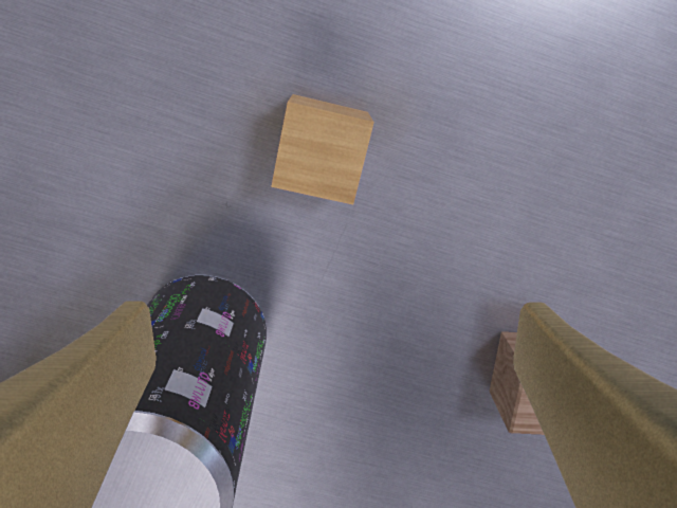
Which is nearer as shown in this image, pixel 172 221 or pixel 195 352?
pixel 195 352

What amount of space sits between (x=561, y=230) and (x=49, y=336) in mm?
279

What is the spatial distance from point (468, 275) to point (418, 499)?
0.504 ft

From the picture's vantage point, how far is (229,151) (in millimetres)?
266

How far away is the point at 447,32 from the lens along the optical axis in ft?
0.82

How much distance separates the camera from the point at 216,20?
24.5 cm

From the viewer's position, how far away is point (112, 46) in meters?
0.25

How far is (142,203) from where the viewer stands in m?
0.27

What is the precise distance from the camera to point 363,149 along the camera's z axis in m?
0.23

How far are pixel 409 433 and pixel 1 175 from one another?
260mm

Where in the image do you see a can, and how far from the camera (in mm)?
(191, 400), 192 mm

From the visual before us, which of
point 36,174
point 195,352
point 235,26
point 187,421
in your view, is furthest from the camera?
point 36,174

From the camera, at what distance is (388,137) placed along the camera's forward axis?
26.5 centimetres

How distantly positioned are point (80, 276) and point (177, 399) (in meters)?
0.13

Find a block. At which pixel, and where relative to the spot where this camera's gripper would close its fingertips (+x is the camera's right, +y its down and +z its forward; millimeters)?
[322,149], offset (-6, -61, 115)

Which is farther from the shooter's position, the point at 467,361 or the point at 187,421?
the point at 467,361

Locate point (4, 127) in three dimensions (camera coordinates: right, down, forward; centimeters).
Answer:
(-15.8, -6.0, 26.0)

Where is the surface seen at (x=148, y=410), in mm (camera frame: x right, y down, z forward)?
(-62, 51, 180)

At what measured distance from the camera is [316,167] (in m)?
0.23
